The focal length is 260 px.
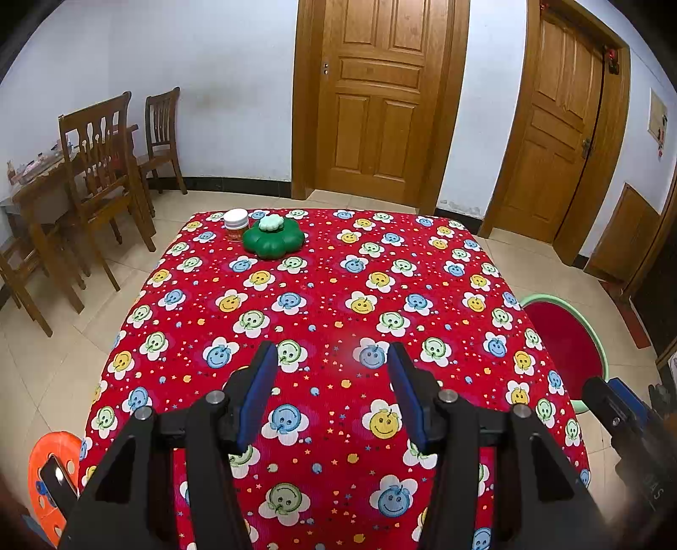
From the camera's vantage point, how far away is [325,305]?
307 millimetres

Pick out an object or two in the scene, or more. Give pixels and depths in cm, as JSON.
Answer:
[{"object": "small white-lidded jar", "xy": [235, 224], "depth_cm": 37.8}, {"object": "table", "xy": [330, 296], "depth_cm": 31.9}, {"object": "green flower-shaped container", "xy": [273, 241], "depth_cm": 36.5}]

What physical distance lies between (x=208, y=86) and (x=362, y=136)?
116.4cm

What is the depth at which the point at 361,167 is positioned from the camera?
1.71 m

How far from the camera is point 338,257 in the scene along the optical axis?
0.38m

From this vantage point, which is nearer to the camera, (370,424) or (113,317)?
(370,424)

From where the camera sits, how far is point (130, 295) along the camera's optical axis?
99.6 cm

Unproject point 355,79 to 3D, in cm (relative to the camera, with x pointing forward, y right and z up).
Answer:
(130.9, 12.8, 128.5)

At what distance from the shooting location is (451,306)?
1.042 ft

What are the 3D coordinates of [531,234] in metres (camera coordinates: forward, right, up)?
(1.686, 1.615, 0.374)

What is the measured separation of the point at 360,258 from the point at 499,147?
4.777 feet

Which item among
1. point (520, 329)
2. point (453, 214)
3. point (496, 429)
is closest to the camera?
point (496, 429)

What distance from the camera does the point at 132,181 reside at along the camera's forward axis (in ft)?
3.19

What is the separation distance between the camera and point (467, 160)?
1306 mm

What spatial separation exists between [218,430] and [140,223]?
155.0cm

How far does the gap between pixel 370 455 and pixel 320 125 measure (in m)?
1.85

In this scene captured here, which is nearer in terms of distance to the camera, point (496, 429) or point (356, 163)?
point (496, 429)

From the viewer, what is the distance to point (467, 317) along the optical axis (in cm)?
30.2
